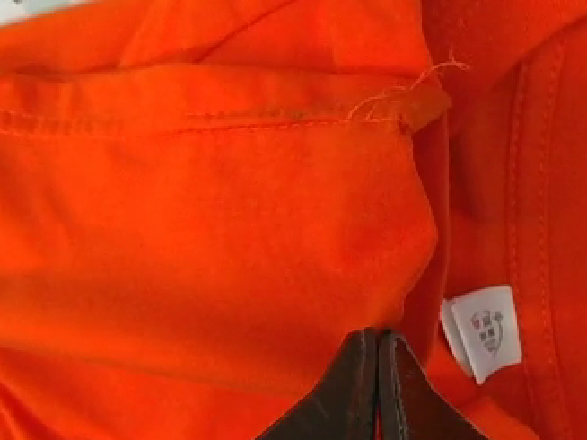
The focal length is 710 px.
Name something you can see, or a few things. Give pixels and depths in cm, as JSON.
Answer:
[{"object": "small white label", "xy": [485, 329], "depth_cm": 20.6}]

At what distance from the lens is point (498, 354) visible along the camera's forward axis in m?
0.207

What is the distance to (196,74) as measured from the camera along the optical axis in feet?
0.668

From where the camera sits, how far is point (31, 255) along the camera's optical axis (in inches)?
8.84

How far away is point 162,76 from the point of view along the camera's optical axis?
20.8 cm

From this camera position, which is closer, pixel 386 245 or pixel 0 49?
pixel 386 245

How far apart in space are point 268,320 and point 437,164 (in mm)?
63

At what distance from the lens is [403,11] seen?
179mm

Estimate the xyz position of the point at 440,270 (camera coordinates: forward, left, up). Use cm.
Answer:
(18.7, -4.0, -1.4)

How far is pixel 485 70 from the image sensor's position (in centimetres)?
18.7

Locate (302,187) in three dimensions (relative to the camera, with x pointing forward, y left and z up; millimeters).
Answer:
(190, -3, 8)

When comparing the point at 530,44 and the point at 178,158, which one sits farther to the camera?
the point at 178,158

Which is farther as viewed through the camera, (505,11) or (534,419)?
(534,419)

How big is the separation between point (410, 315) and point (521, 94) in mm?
68

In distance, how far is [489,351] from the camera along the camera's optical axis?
0.678 ft

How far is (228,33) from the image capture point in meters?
0.203

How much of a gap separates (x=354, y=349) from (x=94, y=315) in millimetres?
111
